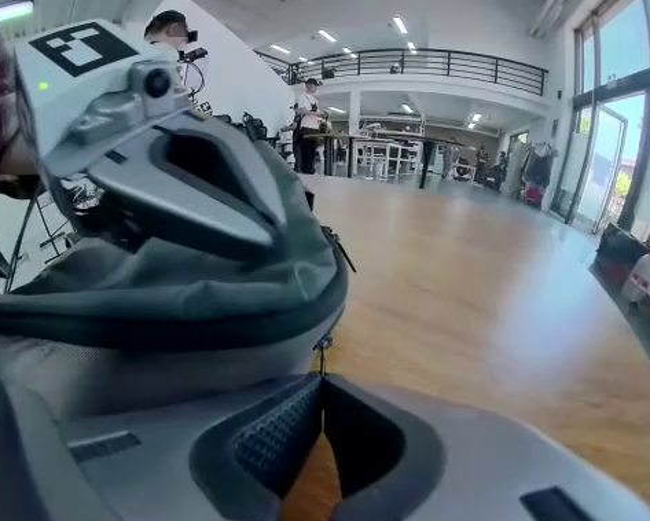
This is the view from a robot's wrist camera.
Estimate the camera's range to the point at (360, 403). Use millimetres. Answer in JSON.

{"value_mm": 73}

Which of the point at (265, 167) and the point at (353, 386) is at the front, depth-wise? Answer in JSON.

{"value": "point at (353, 386)"}

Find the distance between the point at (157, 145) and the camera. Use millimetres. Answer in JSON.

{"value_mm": 84}

